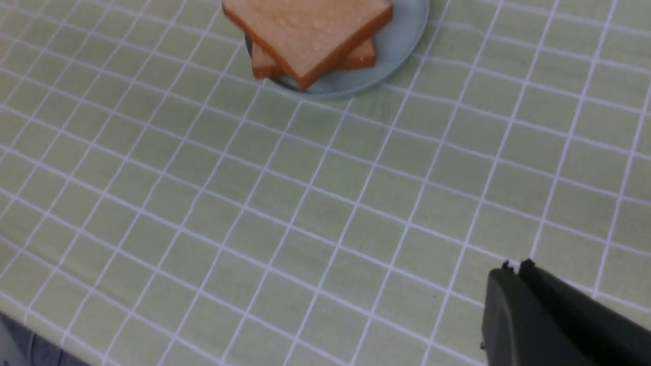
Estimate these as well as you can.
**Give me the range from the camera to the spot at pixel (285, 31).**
0.428 meters

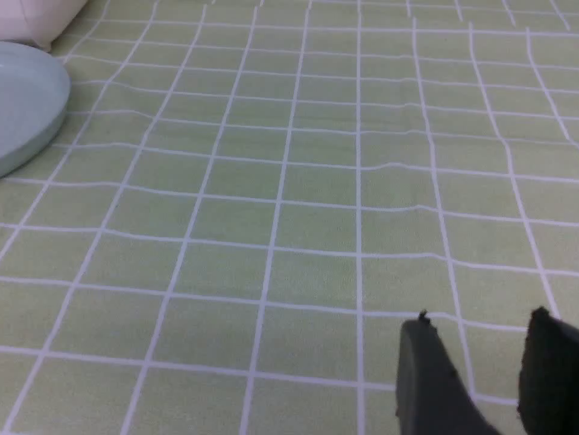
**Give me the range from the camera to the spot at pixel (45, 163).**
0.350 meters

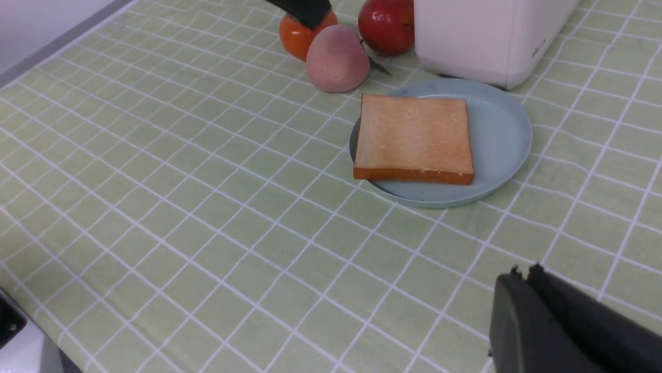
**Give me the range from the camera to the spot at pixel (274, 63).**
0.689 meters

